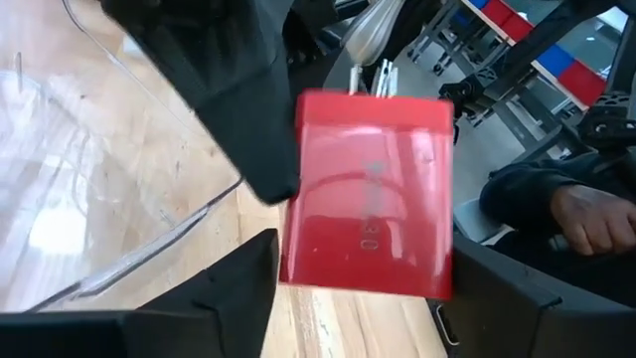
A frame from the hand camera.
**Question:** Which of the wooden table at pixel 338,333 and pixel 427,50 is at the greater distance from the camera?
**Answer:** Pixel 427,50, it's more distant.

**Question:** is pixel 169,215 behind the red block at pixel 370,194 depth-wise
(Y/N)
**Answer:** Y

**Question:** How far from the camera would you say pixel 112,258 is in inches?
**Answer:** 9.3 inches.

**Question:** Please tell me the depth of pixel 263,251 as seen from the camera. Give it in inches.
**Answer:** About 3.4 inches.

